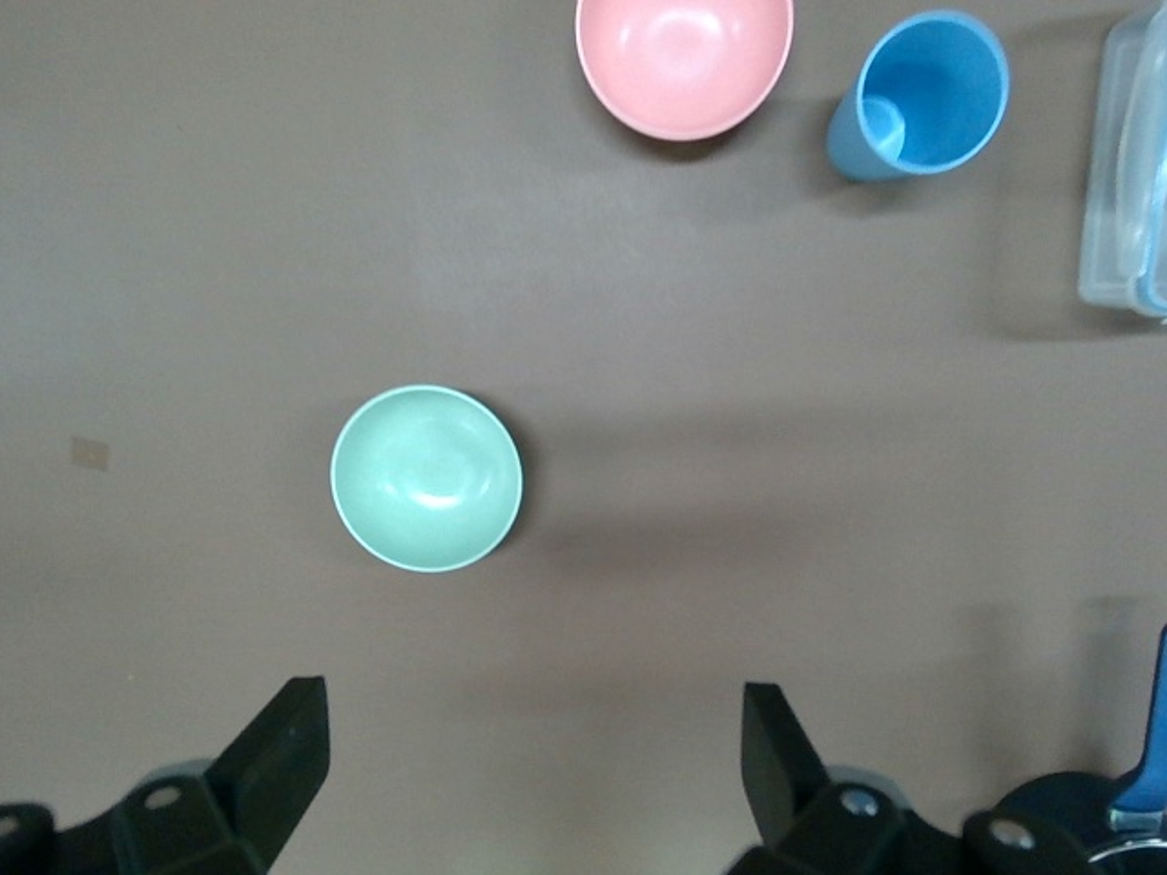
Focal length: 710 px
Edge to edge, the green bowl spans 13.5 cm.
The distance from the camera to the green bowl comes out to 54.0 cm.
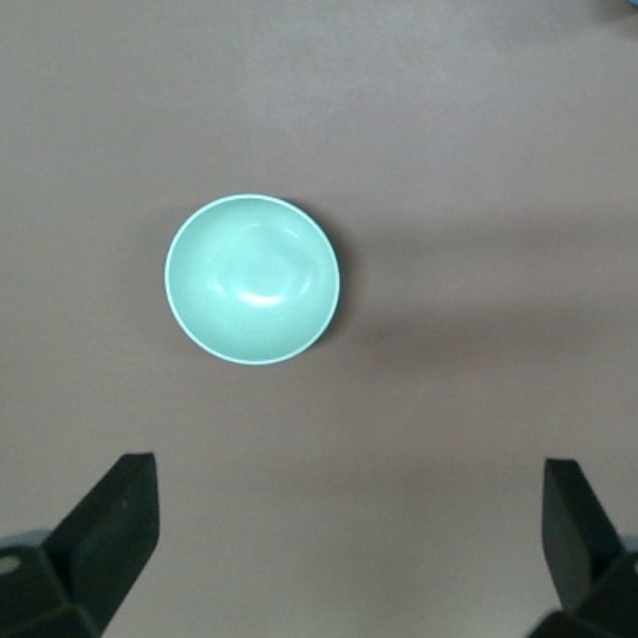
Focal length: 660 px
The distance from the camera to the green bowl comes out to 54.8 cm.
